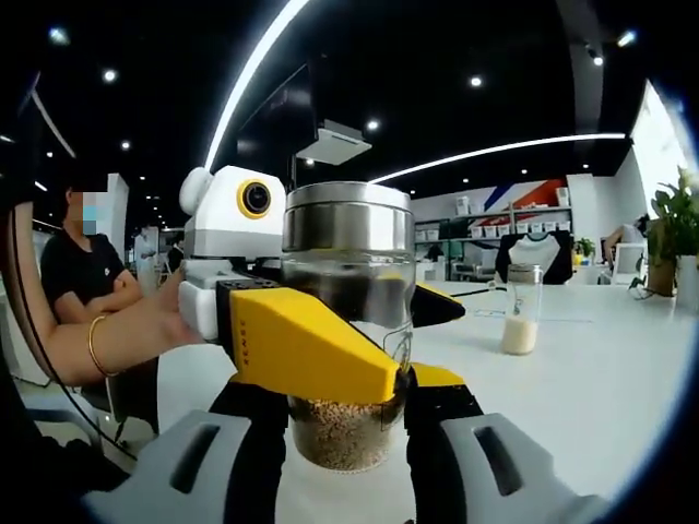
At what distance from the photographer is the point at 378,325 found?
0.243 feet

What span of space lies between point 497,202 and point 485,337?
530.9cm

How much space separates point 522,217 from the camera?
3700 mm

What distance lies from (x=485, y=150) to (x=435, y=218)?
2.657m

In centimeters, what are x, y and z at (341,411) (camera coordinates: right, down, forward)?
(-0.2, 5.2, 6.8)

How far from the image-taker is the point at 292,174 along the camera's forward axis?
89.0cm

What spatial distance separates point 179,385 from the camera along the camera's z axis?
0.587ft

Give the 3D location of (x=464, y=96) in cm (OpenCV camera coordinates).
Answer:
(154.7, -215.2, 213.9)

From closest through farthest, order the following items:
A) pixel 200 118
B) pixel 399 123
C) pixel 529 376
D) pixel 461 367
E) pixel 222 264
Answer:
pixel 222 264 < pixel 529 376 < pixel 461 367 < pixel 200 118 < pixel 399 123

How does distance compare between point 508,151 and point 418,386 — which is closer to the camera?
point 418,386

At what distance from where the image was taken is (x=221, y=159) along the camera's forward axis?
375.7 centimetres

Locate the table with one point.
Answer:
(591, 381)

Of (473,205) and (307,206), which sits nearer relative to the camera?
(307,206)

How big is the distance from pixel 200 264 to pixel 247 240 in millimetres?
38

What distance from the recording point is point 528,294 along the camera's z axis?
0.734 ft

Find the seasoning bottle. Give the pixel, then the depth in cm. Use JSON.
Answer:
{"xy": [341, 435], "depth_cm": 6.9}

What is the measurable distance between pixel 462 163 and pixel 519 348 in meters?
5.078

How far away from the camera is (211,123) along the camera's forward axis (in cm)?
256.6

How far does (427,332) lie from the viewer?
1.247 ft
